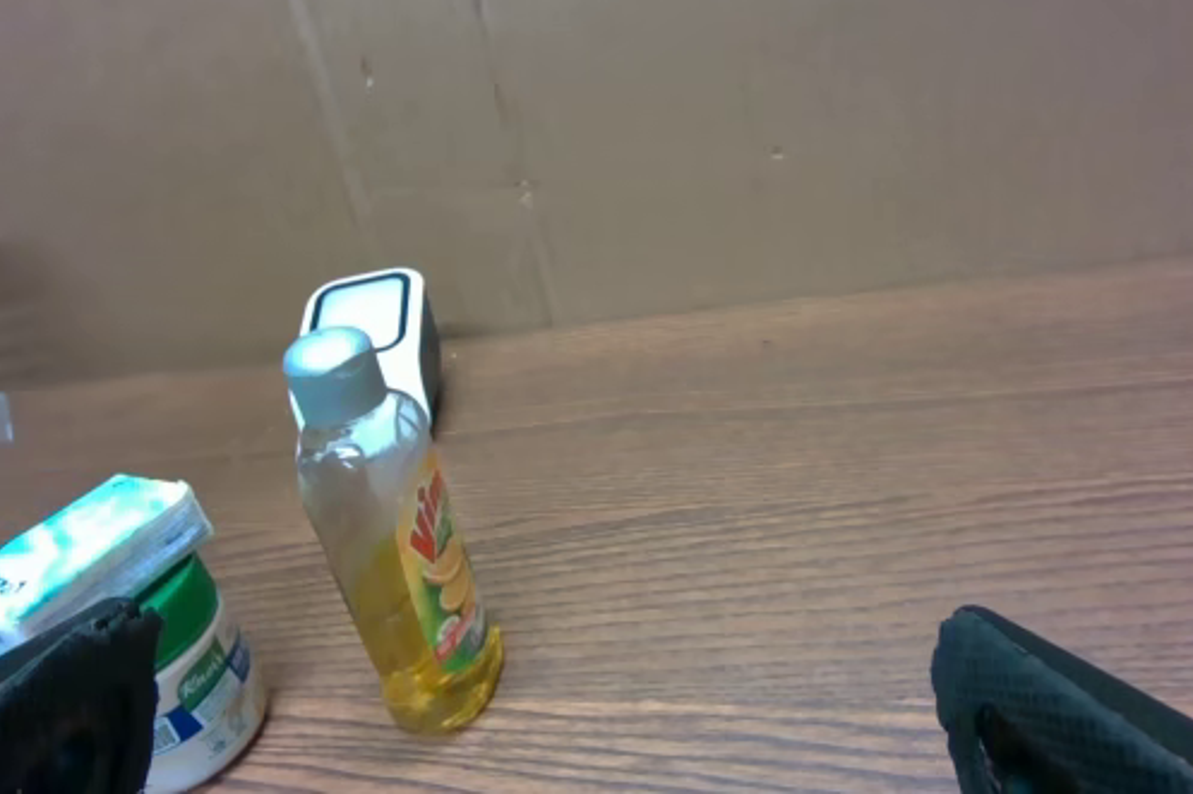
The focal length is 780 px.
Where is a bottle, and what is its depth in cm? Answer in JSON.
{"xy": [370, 480], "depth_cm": 26.2}
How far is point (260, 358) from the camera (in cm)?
73.3
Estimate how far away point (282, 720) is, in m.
0.33
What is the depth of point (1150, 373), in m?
0.43
